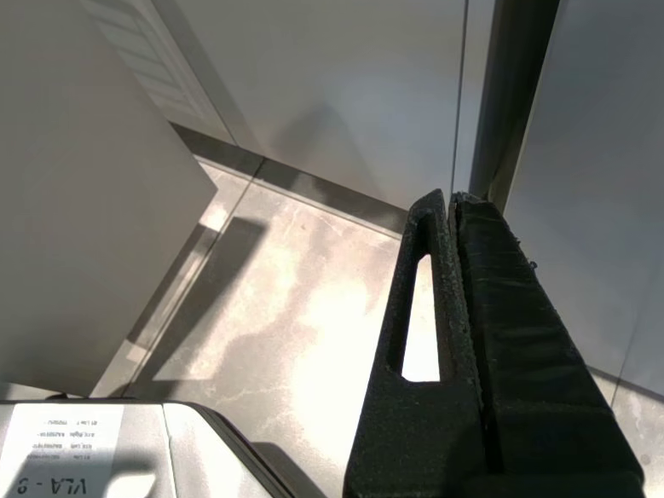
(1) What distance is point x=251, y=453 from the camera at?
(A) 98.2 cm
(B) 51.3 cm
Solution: B
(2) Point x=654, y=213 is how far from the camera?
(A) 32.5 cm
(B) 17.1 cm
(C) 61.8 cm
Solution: A
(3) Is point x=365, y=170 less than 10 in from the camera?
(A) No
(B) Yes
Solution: A
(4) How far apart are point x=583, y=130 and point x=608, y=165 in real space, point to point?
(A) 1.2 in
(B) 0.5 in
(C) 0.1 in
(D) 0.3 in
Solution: A
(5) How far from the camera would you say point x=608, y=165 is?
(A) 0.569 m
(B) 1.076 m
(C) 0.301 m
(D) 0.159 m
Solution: C
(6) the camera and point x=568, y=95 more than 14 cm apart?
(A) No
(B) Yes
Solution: B
